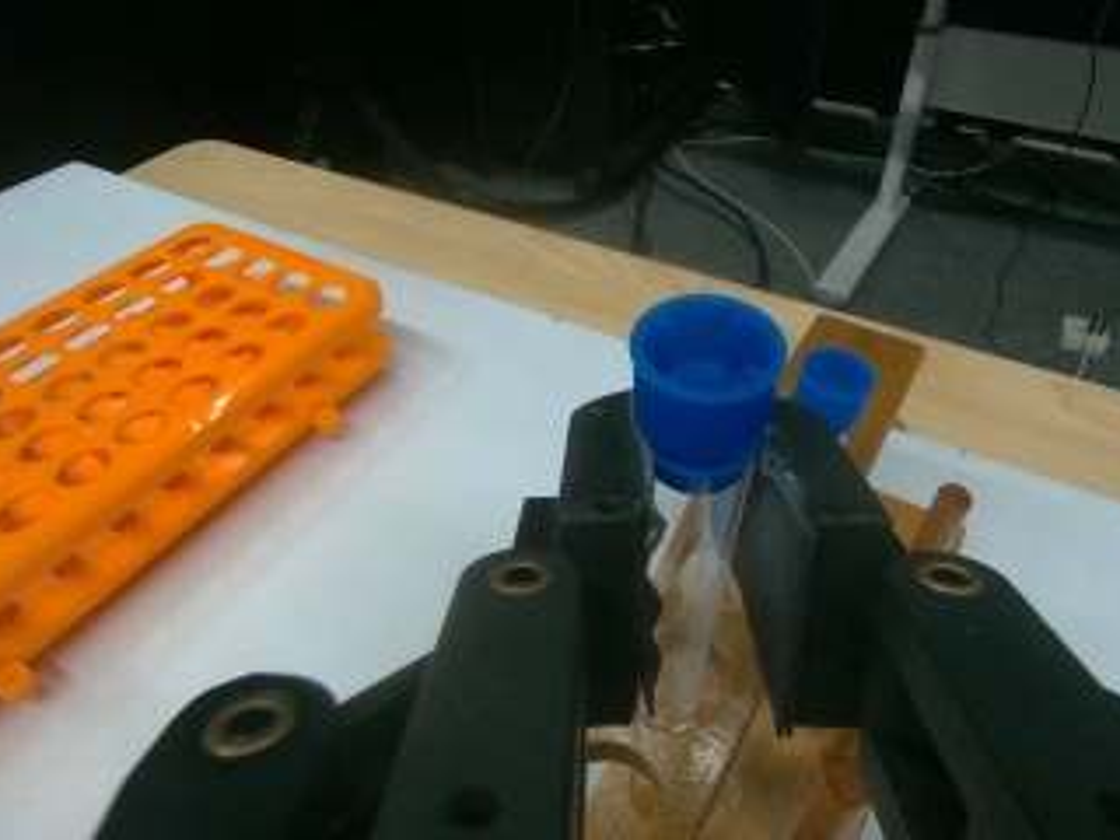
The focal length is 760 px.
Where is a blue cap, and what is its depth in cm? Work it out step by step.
Pixel: (705, 341)
Opposite edges: (708, 295), (708, 488)
Size in the image = 488 - 295 = 193 px
Real size ~ 2.0 cm
Distance = focal length * real size / size in the image = 760 * 2.0 / 193 = 7.9 cm
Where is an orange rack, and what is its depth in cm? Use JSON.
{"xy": [68, 439], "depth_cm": 26.8}
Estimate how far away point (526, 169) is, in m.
1.600
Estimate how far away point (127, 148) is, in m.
1.198
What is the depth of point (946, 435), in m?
0.349
